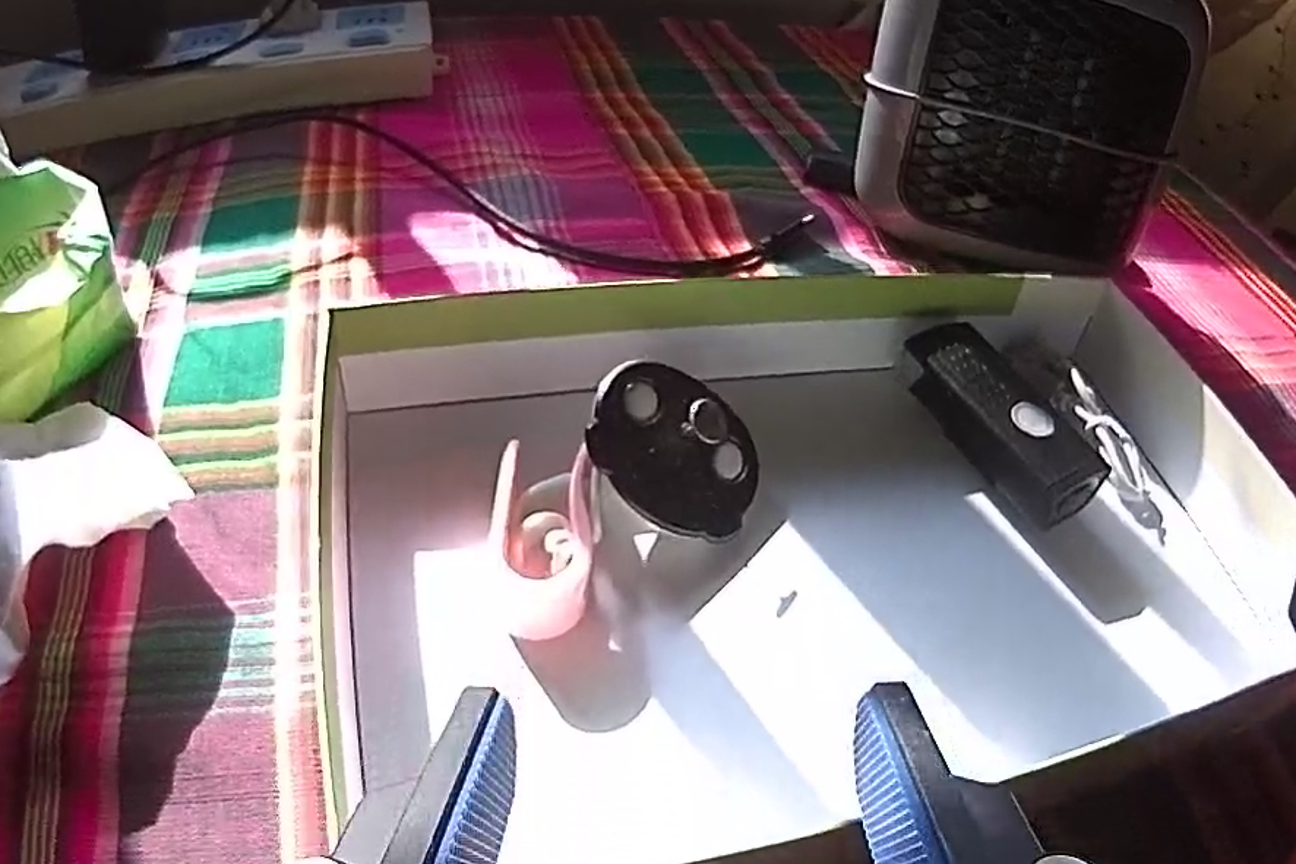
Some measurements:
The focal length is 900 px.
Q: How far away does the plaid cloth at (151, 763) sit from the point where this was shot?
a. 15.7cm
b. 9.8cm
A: a
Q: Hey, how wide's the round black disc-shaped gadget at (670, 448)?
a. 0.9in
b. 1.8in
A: b
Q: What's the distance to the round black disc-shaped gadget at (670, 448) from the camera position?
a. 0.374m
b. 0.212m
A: b
